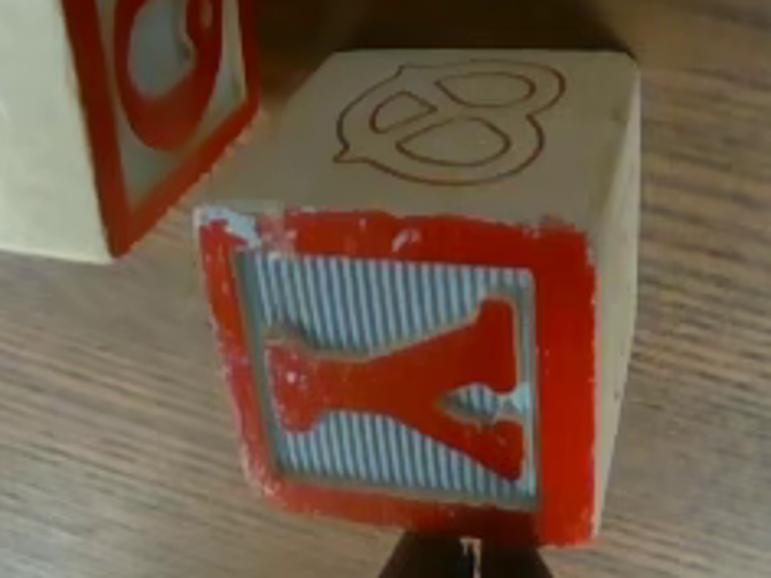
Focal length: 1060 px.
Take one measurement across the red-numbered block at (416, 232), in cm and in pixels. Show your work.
Physical span ≈ 4.1 cm
Edges: (407, 526), (422, 52)
Span in pixels = √((422 − 407)² + (526 − 52)²) = 474 px
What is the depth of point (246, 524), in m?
0.138
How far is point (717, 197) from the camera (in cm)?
10.0
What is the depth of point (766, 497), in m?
0.116
